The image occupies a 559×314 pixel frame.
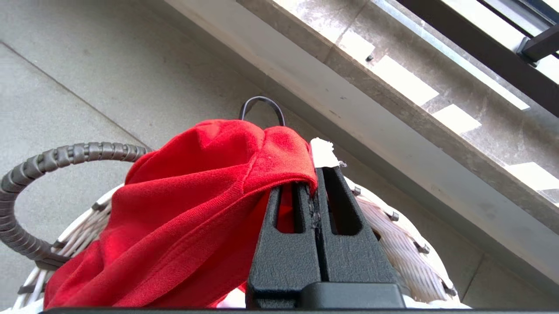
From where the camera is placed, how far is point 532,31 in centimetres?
30.4

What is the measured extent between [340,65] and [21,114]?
0.61 m

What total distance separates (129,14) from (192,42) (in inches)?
5.64

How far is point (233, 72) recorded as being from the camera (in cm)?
61.7

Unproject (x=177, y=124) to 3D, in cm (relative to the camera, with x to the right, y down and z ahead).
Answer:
(-21.2, -7.0, 58.4)

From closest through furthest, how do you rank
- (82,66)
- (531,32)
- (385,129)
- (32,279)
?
(32,279) < (531,32) < (385,129) < (82,66)

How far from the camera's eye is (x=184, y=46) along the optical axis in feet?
2.01

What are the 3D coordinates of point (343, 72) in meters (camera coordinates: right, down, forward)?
(0.083, -0.113, 0.369)

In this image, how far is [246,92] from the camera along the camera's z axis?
614 mm

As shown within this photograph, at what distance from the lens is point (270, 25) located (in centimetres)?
38.5

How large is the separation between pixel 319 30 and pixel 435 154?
0.25 metres

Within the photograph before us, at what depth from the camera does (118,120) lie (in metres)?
0.57

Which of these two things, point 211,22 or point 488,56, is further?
point 211,22

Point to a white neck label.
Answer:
(323,152)

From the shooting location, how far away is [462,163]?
0.38m

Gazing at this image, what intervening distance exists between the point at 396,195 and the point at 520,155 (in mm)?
281

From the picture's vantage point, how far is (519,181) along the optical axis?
34.3cm

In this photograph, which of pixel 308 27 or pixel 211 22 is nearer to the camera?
pixel 308 27
